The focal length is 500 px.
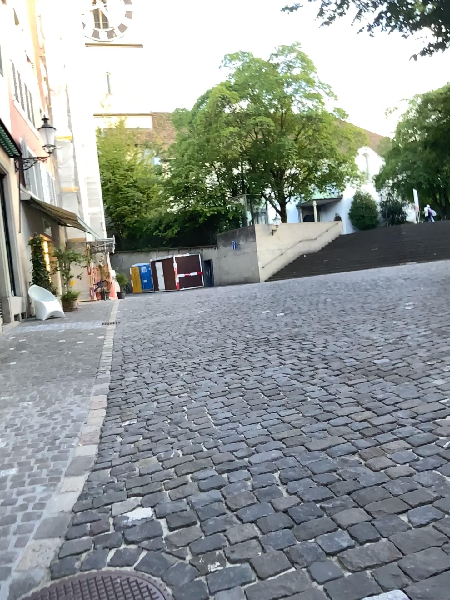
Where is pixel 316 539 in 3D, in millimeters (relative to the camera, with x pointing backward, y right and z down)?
(-2082, 384, 1020)

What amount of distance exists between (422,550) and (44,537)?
5.61ft

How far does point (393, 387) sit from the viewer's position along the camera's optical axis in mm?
3857

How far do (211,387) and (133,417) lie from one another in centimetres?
86

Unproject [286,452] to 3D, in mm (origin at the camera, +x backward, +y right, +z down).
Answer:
(-2953, 365, 936)

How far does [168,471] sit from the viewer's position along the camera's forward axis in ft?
9.64

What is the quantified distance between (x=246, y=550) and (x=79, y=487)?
1.23 m

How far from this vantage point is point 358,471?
2609 millimetres

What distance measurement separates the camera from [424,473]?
251cm

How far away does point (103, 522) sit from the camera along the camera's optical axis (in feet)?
8.14

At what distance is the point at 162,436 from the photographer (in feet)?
11.6

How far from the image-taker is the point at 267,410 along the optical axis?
377cm

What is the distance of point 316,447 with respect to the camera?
296 cm

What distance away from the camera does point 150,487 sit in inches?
109

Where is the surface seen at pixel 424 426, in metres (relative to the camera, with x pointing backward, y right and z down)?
(-3.04, 1.21, 0.81)
